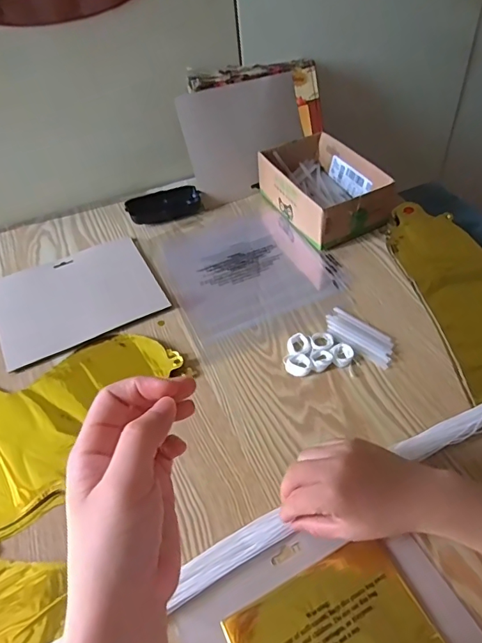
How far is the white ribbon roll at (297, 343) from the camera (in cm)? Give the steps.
Edge pixels: (286, 344), (311, 344)
True span: about 2.8 cm
Apparent span = 311 - 286 = 25 px
Focal length: about 460 px
Depth = focal length * true span / apparent span = 460 * 2.8 / 25 = 51.5 cm
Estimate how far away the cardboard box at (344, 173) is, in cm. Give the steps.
Edge pixels: (282, 144), (369, 232)
True span: about 18.5 cm
Apparent span = sqrt((369 - 282)^2 + (232 - 144)^2) = 124 px
Depth = focal length * true span / apparent span = 460 * 18.5 / 124 = 68.6 cm
